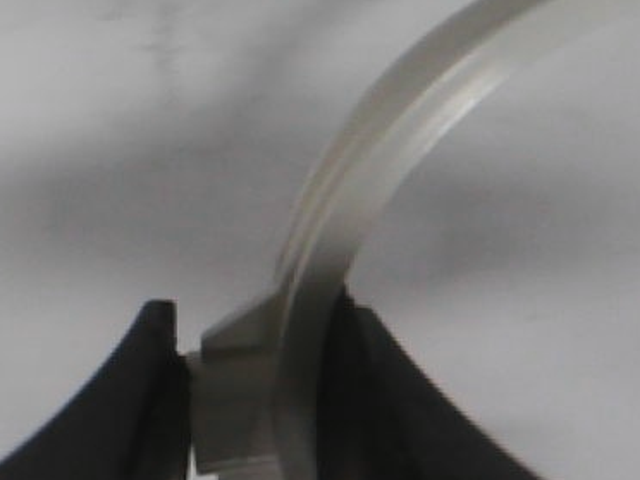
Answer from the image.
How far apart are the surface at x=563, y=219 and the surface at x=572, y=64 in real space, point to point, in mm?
35

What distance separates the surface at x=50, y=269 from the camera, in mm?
185

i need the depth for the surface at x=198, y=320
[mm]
193

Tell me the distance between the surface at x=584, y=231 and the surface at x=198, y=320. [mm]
90

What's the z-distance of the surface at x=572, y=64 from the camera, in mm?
183

